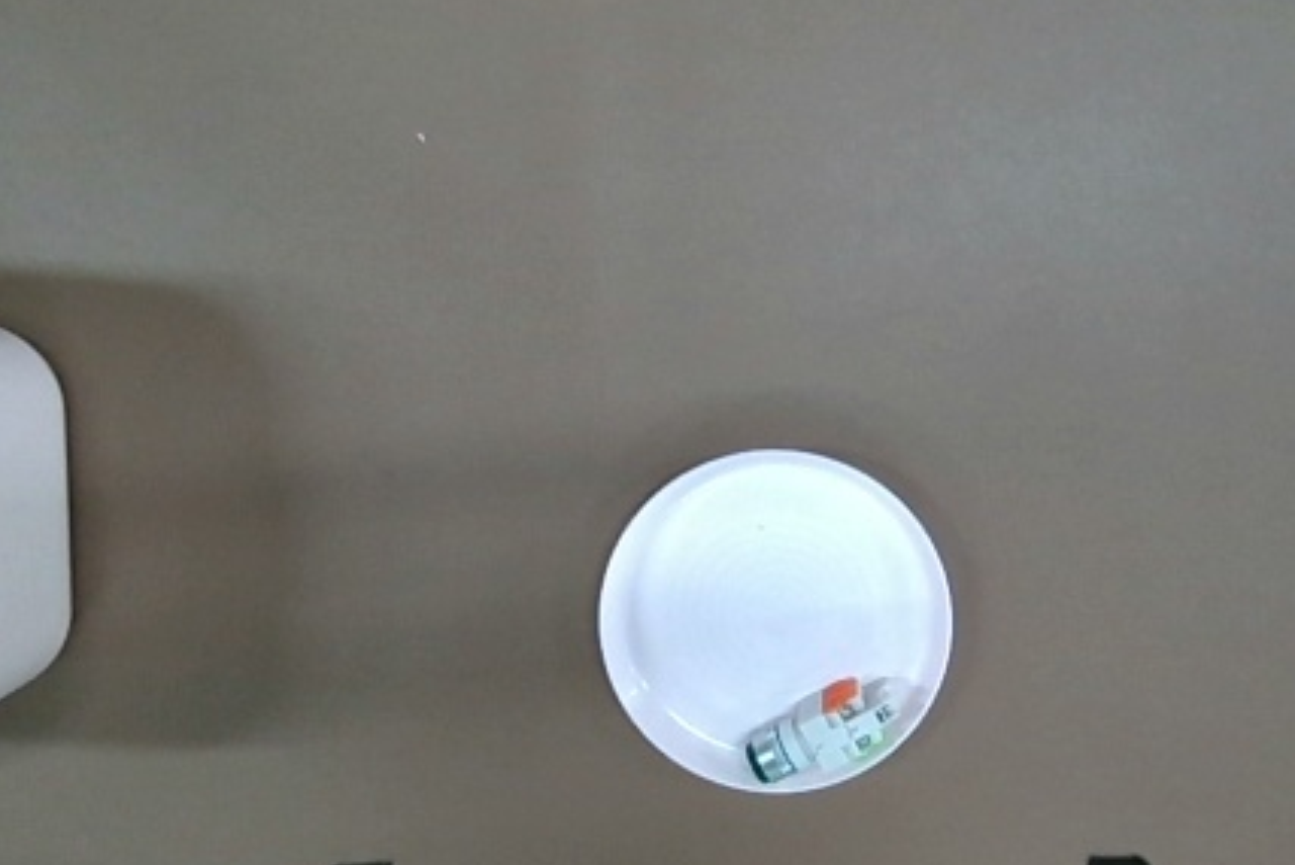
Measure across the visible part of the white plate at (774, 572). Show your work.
Actual size ≈ 18.4 cm
Edge pixels: (602, 620), (950, 620)
Apparent size = 950 - 602 = 348 px
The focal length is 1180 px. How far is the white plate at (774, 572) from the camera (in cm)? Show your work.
Distance from the camera = focal length · actual size / apparent size = 1180 · 18.4 / 348 = 62.4 cm
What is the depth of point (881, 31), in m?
0.591
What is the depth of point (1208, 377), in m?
0.612
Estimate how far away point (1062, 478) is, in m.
0.620
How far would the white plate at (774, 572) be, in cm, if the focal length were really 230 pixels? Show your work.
Distance from the camera = focal length · actual size / apparent size = 230 · 18.4 / 348 = 12.2 cm
